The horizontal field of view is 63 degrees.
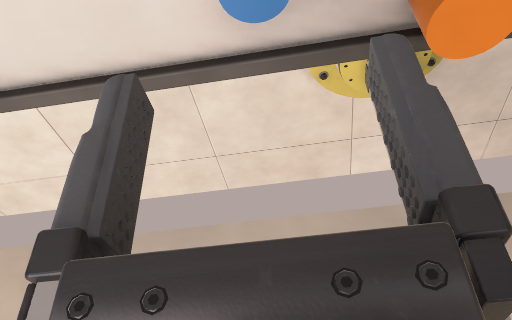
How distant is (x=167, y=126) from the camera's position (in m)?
1.268

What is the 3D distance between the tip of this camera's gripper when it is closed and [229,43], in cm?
10.8

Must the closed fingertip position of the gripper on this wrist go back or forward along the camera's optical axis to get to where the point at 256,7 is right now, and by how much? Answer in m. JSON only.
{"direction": "forward", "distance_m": 0.045}

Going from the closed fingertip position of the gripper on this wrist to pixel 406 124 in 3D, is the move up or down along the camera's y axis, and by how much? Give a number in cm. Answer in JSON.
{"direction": "down", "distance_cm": 1.8}

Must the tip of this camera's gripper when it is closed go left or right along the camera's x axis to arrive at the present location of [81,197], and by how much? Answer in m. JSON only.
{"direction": "left", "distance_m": 0.040}

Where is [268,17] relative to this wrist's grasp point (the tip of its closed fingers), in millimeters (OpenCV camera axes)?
(6, -35, 49)

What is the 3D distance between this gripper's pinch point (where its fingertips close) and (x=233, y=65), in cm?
10.5

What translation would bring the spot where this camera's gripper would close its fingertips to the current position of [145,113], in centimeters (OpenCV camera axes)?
(-3.4, 1.1, 0.1)

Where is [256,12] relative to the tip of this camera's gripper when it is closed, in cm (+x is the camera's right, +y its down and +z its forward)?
(0.1, -3.6, 4.7)

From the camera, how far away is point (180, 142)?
1.329m

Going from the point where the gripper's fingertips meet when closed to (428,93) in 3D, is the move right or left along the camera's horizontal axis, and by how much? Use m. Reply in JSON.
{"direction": "right", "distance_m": 0.042}

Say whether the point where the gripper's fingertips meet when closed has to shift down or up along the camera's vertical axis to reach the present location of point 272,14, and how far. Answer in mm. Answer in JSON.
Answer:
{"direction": "up", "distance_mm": 36}

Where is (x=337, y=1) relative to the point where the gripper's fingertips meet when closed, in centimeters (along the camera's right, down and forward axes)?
(4.2, -5.5, 8.3)

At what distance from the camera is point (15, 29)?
0.217m

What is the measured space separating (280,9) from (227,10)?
0.022 meters

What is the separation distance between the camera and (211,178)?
1490 mm

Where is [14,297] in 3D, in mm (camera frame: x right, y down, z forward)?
(-987, 562, 1696)

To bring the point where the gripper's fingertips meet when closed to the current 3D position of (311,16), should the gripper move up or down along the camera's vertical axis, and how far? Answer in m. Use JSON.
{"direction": "up", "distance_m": 0.049}
